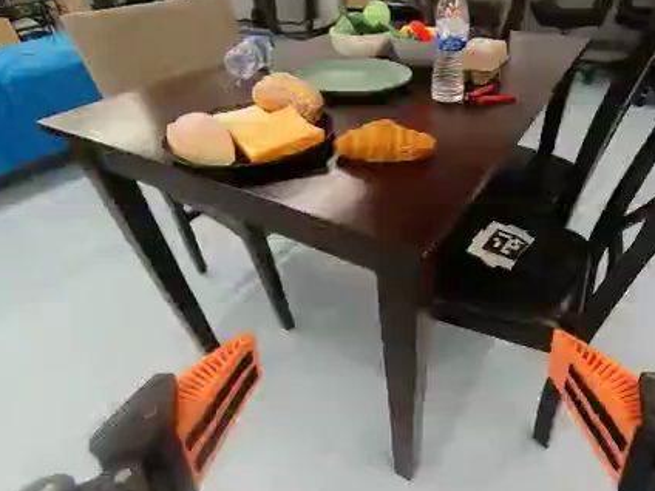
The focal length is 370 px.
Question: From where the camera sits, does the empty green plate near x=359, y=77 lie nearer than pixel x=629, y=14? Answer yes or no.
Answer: Yes

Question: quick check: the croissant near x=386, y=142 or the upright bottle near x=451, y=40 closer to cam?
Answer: The croissant

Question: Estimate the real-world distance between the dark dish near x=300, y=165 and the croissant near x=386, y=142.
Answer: 12.5 centimetres

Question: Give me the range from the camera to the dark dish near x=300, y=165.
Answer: 54.1 centimetres

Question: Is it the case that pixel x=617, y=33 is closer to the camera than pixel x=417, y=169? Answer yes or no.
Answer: No

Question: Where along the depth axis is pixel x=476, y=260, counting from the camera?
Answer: 75.5 centimetres

